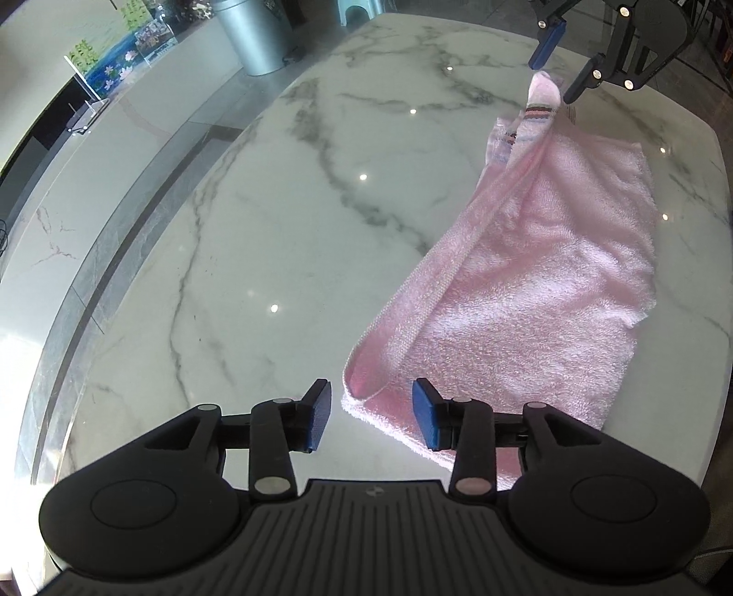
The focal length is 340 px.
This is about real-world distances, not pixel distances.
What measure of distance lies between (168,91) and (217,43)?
0.932 feet

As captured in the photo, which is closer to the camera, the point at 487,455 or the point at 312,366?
the point at 487,455

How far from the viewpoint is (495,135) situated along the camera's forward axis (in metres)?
0.258

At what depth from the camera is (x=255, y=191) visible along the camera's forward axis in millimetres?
279

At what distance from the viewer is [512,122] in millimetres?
258

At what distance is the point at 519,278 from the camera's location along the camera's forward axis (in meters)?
0.215

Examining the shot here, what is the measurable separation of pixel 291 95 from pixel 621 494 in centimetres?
41.7

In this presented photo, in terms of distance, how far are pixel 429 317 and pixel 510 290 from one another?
0.058 m

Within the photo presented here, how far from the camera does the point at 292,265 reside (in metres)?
0.246

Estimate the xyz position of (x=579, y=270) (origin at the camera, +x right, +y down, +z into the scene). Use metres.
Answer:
(0.147, -0.024, 0.207)

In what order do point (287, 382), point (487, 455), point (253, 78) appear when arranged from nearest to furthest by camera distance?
point (487, 455) < point (287, 382) < point (253, 78)

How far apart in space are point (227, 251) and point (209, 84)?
124.9cm

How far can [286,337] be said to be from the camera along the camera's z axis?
0.748ft

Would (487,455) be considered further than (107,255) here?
No

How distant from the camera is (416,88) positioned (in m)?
0.298

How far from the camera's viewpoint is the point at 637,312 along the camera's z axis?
18.6cm

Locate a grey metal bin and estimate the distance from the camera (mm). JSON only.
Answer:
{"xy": [256, 31], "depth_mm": 879}

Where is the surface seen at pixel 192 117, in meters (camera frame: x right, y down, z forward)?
(-0.692, -0.721, 1.036)

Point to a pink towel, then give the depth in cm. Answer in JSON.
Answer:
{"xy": [540, 274], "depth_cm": 21.2}

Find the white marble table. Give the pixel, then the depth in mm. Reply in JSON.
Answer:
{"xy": [276, 220], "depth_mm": 263}
